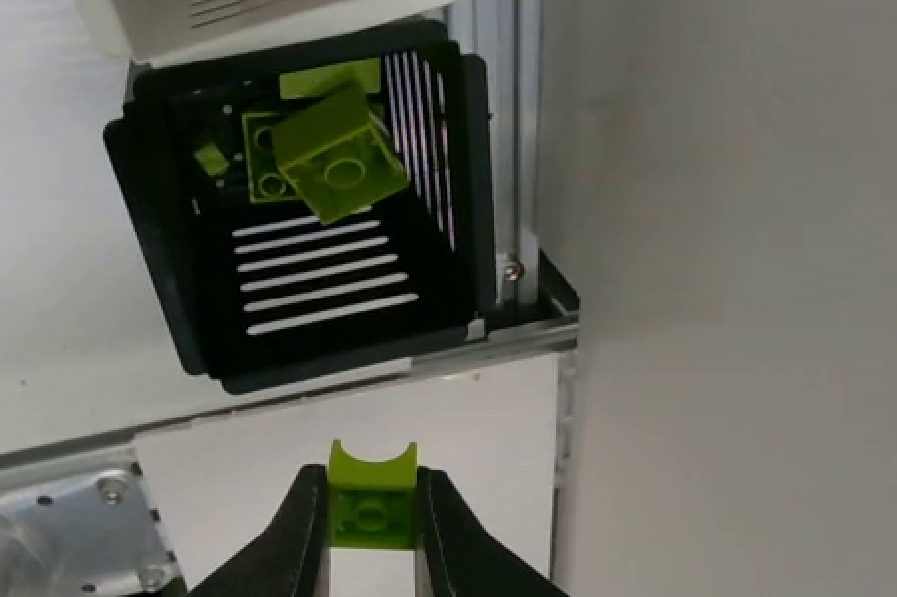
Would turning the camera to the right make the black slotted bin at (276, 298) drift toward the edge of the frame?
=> yes
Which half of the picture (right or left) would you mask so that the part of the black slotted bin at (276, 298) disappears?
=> left
